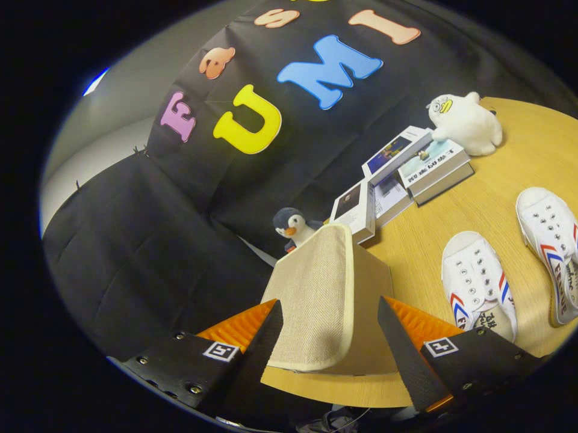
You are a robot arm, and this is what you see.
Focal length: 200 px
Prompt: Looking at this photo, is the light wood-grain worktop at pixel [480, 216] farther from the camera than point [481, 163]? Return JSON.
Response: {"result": false}

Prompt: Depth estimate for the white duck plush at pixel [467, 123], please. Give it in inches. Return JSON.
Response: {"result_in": 9.5}

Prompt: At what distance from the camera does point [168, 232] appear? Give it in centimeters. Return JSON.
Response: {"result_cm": 88.3}

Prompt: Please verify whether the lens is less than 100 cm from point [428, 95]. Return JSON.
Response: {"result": true}

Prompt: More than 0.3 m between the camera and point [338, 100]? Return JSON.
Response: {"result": true}

